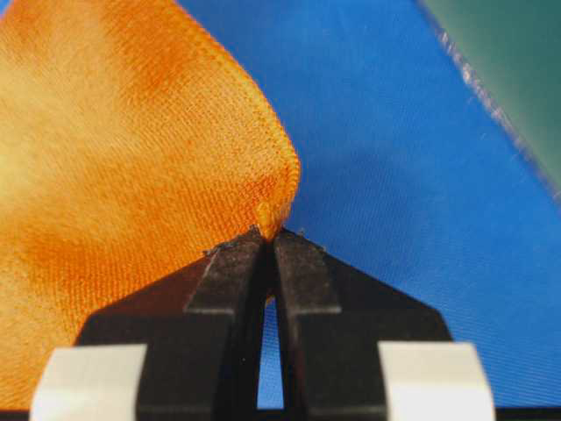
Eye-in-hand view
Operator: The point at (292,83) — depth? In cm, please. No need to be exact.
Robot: roughly 26 cm
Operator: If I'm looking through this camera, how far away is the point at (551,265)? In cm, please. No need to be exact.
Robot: roughly 24 cm
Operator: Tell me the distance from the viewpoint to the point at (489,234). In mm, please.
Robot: roughly 243 mm
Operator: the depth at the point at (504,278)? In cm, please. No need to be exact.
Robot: roughly 24 cm
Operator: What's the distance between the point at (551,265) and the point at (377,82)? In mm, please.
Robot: roughly 110 mm
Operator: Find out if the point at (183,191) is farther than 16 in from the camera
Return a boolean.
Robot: false
